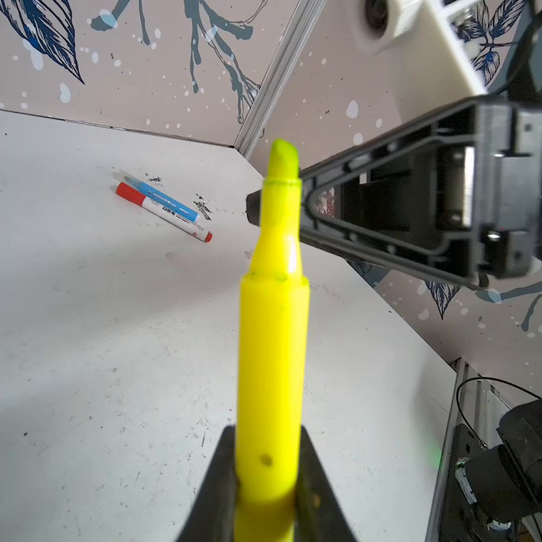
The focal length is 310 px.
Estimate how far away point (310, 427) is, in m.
0.330
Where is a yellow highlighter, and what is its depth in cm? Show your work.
Pixel: (274, 287)
Opposite edges: (239, 340), (305, 342)
Size in the image = sqrt((305 - 239)**2 + (342 - 340)**2) = 66 px
Real size ~ 1.5 cm
Depth = focal length * real size / size in the image = 310 * 1.5 / 66 = 7.0 cm
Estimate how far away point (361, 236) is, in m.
0.120
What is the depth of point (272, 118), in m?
0.814
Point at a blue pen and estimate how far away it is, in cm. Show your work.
Pixel: (136, 183)
Opposite edges: (122, 176), (197, 218)
Size in the image = sqrt((197 - 122)**2 + (218 - 176)**2) = 86 px
Real size ~ 12.4 cm
Depth = focal length * real size / size in the image = 310 * 12.4 / 86 = 44.7 cm
